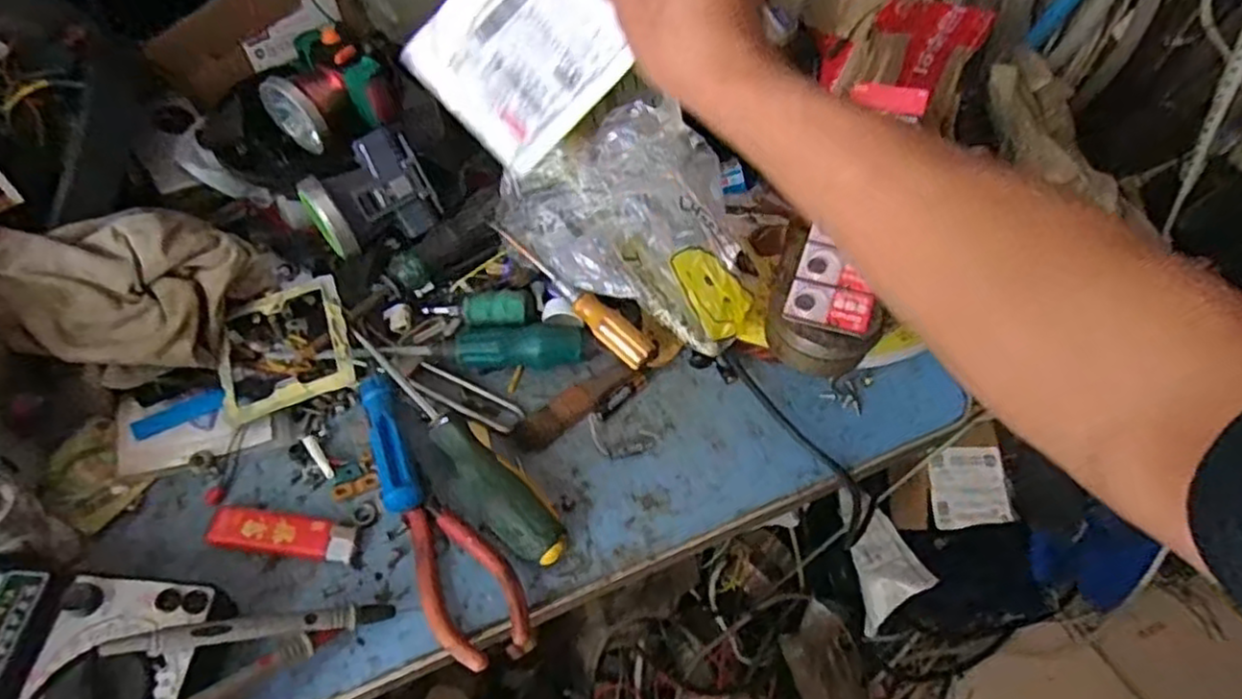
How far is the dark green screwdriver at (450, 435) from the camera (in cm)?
43.4
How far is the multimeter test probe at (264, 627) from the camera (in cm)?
36.0
